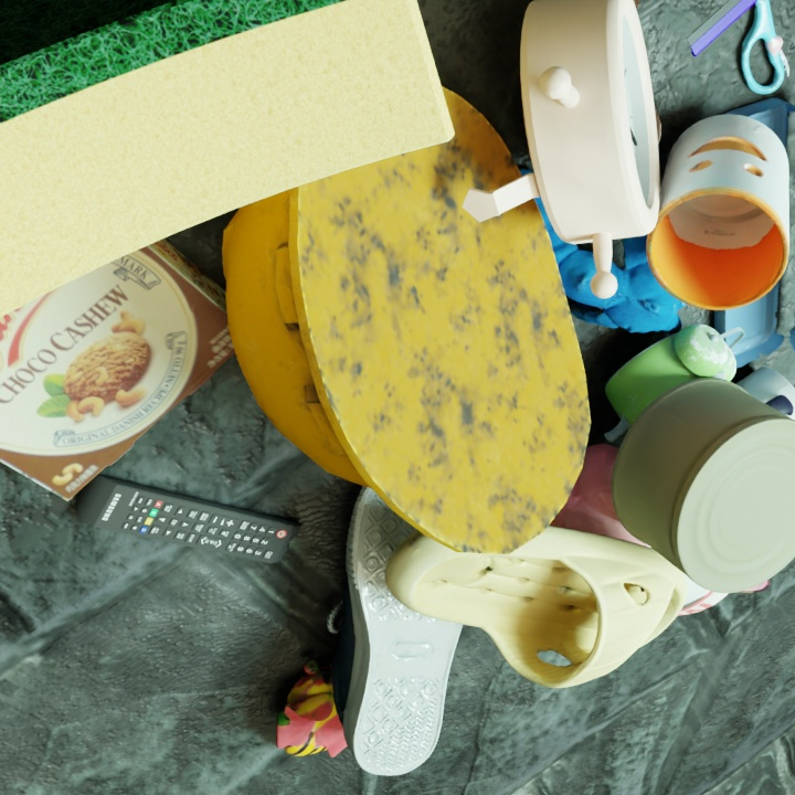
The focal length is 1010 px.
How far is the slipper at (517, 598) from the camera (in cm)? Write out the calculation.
Edges: (387, 565), (667, 628)
Physical size parallel to the image plane ≈ 19.5 cm
Apparent size = √((667 - 387)² + (628 - 565)²) = 287 px
Depth = focal length × physical size / apparent size = 1010 × 19.5 / 287 = 68.6 cm
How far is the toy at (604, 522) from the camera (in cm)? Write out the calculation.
Edges: (587, 446), (705, 610)
Physical size parallel to the image plane ≈ 16.0 cm
Apparent size = √((705 - 587)² + (610 - 446)²) = 202 px
Depth = focal length × physical size / apparent size = 1010 × 16.0 / 202 = 80.0 cm
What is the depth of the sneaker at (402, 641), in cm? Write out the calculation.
Edges: (406, 522), (380, 776)
Physical size parallel to the image plane ≈ 18.5 cm
Apparent size = √((406 - 380)² + (776 - 522)²) = 255 px
Depth = focal length × physical size / apparent size = 1010 × 18.5 / 255 = 73.3 cm
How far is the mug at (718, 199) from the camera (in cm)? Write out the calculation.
Edges: (718, 114), (718, 310)
Physical size parallel to the image plane ≈ 12.1 cm
Apparent size = 310 - 114 = 196 px
Depth = focal length × physical size / apparent size = 1010 × 12.1 / 196 = 62.4 cm
